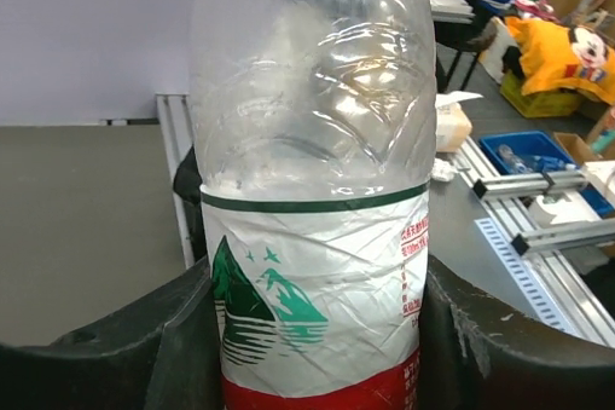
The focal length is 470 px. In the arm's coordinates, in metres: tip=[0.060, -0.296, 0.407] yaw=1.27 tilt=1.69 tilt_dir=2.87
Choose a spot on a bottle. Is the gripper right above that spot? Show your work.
Bottle: pixel (313, 42)
Going straight down, the gripper lands at: (320, 249)
Gap right in the image ≈ -0.016 m
Gap up in the image ≈ -0.007 m (measured in the arm's xy plane; from this camera angle, the point appears above the landing spot)
Image right, in the arm's axes = (cos(yaw), sin(yaw)) = (cos(1.27), sin(1.27)) = (0.296, 0.955)
Image up, in the arm's axes = (-sin(yaw), cos(yaw)) = (-0.955, 0.296)
Move = gap right × image right + gap up × image up = -0.016 × (0.296, 0.955) + (-0.007) × (-0.955, 0.296) = (0.002, -0.017) m
New position = tip + move = (0.060, -0.296) + (0.002, -0.017) = (0.062, -0.313) m
Distance to move = √(0.002² + (-0.017)²) = 0.017 m
Lined up (within 0.02 m)? 0.017 < 0.02, so yes
